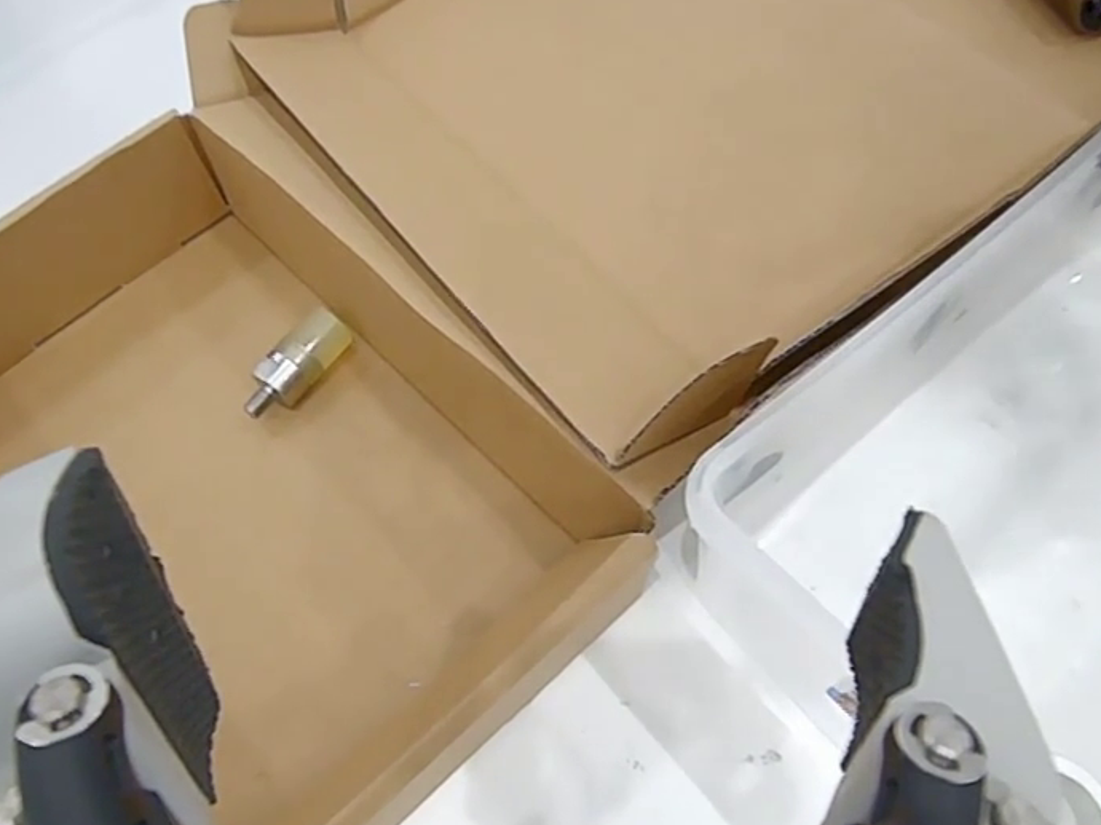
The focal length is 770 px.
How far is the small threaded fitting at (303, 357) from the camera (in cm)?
36.2
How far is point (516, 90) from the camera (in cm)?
37.7
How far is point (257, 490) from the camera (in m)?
0.351
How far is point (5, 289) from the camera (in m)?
0.368
